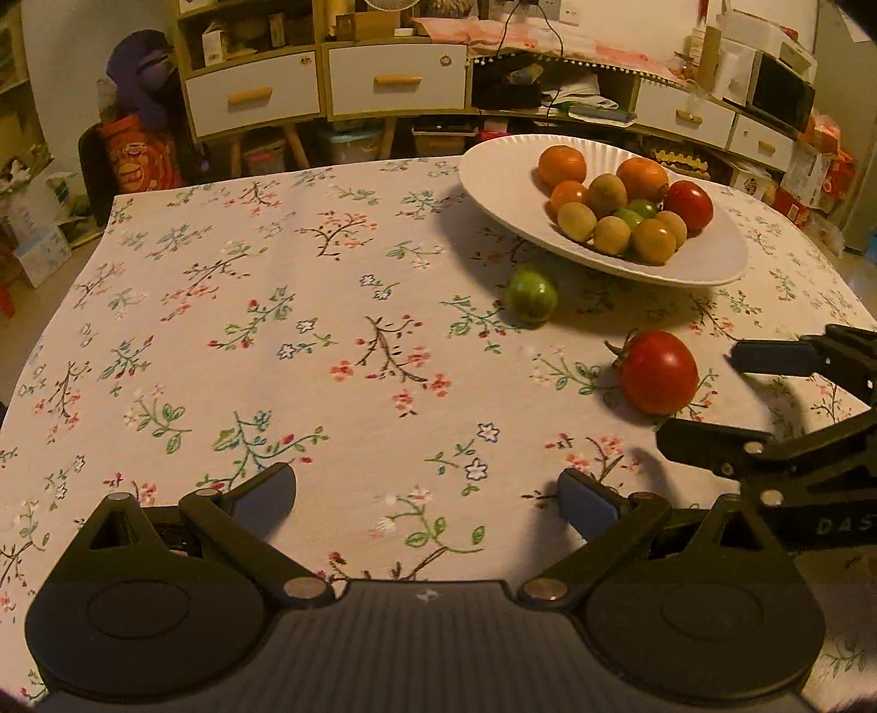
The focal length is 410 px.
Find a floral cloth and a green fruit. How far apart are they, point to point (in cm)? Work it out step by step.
Floral cloth: at (321, 320), depth ≈ 20.4 cm
Green fruit: at (531, 295), depth ≈ 19.5 cm
Difference in the image plane ≈ 10.6 cm
Depth difference = 20.4 − 19.5 = 0.9 cm
Straight-line distance = √(difference in the image plane² + depth difference²) = √(10.6² + 0.9²) = 10.6 cm
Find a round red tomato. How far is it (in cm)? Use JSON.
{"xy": [686, 199], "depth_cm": 22.1}
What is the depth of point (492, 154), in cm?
27.1
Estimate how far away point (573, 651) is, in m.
0.042
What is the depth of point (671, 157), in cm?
109.7
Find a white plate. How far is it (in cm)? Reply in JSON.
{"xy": [497, 171], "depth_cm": 26.5}
